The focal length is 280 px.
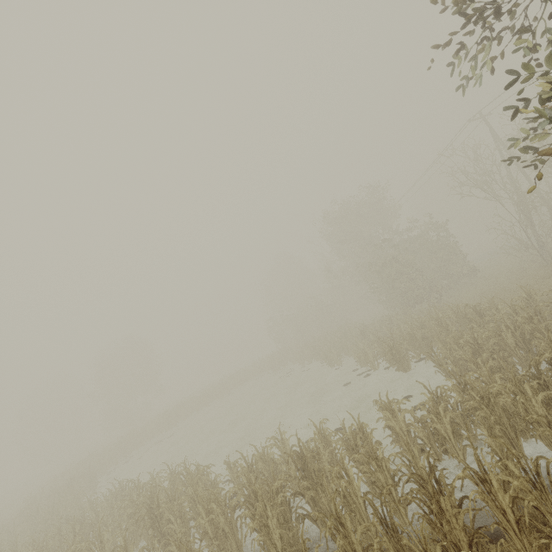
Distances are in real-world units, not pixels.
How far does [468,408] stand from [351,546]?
4610mm

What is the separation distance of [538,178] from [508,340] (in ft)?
25.7

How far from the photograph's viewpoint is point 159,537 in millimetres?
8148

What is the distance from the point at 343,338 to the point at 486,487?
61.8 ft

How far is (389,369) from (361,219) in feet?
61.0

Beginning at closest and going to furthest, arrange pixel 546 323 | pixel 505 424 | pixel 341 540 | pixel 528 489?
pixel 528 489, pixel 341 540, pixel 505 424, pixel 546 323

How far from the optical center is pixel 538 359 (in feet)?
19.1

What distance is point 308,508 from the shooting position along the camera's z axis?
25.7 feet

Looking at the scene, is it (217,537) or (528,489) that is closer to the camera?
(528,489)

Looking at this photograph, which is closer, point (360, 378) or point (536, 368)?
point (536, 368)

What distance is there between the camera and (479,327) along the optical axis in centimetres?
1018

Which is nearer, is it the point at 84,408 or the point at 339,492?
the point at 339,492

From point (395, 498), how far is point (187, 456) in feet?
57.1

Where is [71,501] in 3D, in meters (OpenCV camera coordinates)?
(-11.47, 12.63, 15.46)

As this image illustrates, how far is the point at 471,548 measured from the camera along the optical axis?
3.78m

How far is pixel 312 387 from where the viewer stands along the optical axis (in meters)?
20.3

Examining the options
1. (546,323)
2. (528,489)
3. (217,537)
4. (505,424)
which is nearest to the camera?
(528,489)

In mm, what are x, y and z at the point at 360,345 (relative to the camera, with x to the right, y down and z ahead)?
(5603, 4626, 18391)

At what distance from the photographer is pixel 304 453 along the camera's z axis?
7.58 meters
